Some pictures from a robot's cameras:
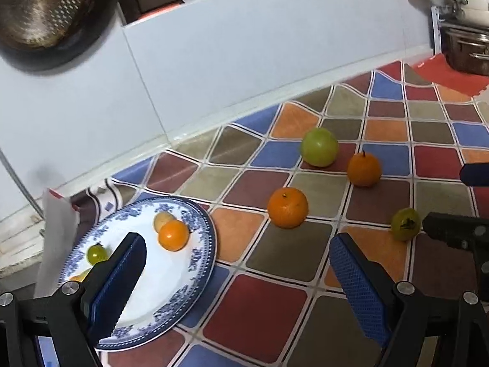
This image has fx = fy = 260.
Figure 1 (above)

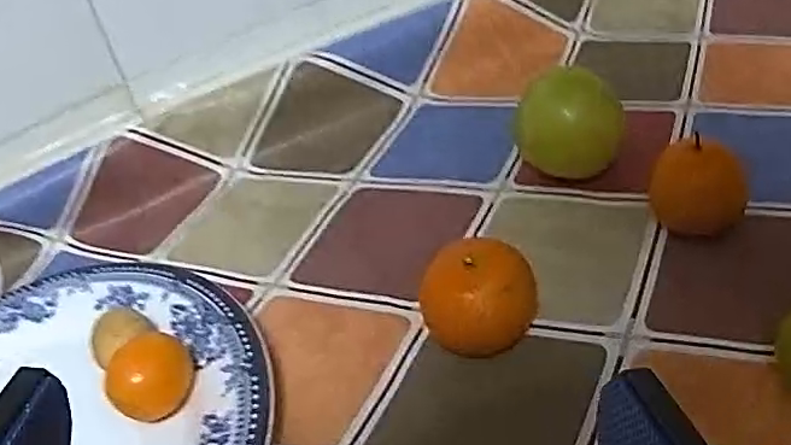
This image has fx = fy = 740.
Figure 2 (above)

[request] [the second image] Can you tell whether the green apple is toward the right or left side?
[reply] right
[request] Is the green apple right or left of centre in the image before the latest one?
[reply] right
